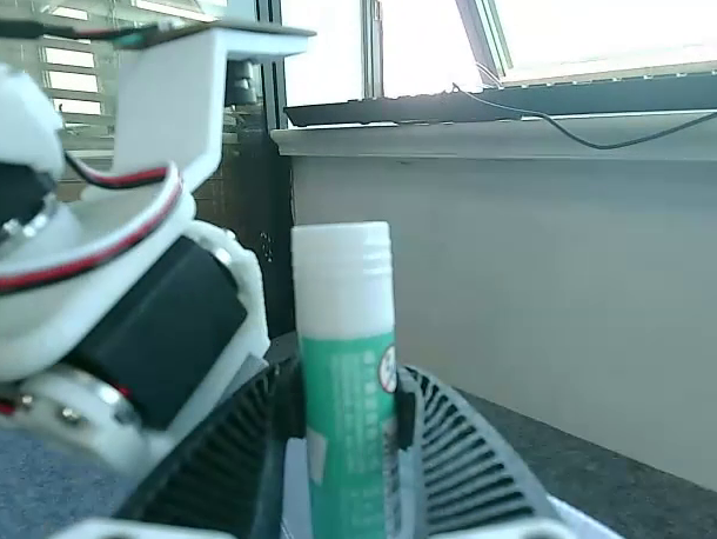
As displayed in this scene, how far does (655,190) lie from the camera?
0.506 metres

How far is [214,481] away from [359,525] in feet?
0.144

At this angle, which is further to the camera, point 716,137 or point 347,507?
point 716,137

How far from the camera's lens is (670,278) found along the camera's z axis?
0.517 metres

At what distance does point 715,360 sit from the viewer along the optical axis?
506 mm

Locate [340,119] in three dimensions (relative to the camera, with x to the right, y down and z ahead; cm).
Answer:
(-2.5, -21.1, 75.0)

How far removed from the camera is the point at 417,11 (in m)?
0.717

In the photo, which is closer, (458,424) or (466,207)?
(458,424)

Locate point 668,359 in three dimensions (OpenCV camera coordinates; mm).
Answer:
(318, 92, 535)

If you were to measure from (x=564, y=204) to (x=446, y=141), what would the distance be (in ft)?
0.521

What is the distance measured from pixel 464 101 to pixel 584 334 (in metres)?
0.298

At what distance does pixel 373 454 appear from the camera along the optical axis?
0.385 feet

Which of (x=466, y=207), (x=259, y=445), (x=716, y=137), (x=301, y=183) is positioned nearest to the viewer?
(x=259, y=445)

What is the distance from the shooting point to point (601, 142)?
0.508 meters

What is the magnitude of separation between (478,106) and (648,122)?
0.592 ft

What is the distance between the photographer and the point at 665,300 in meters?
0.525

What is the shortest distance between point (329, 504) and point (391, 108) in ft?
2.029

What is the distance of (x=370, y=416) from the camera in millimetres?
117

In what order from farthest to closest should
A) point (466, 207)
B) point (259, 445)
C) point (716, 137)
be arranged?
point (466, 207), point (716, 137), point (259, 445)

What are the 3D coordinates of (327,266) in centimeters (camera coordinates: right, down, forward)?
(-0.7, -0.1, 11.4)

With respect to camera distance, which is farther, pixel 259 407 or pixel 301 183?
pixel 301 183

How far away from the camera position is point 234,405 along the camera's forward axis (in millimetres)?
107

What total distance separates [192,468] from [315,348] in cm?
3.7
